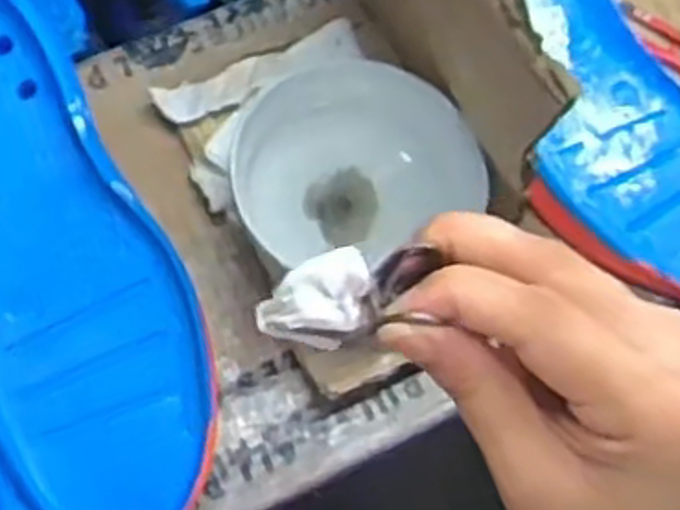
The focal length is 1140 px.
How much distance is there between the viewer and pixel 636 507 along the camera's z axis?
1.077ft

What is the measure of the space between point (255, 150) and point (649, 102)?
7.37 inches

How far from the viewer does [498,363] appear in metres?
0.33

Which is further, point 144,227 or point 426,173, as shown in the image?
point 426,173

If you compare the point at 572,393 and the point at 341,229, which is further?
the point at 341,229

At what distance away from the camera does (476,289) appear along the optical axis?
31.8 centimetres

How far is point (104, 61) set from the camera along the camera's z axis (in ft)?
1.83

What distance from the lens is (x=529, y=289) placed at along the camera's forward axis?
320mm

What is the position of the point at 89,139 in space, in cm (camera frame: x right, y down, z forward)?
(-10.4, -4.8, 46.3)

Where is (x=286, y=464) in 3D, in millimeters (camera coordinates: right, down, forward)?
(-25, 95, 517)

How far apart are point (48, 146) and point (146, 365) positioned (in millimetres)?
101

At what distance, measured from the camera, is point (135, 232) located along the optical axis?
46.8 cm

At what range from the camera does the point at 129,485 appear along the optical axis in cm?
45.6

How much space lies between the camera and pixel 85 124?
1.519 ft

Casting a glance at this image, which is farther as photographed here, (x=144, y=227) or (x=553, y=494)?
(x=144, y=227)

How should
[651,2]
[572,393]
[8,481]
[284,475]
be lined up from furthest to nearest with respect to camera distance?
[651,2] > [284,475] > [8,481] > [572,393]

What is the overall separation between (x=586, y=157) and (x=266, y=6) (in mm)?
181

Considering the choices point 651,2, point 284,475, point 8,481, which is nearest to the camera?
point 8,481

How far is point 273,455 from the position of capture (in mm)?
516

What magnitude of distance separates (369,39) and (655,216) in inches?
6.58

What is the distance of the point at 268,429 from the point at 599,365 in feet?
0.77

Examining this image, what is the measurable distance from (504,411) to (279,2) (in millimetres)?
328

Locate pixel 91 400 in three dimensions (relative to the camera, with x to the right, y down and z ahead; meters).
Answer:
(-0.102, 0.060, 0.460)
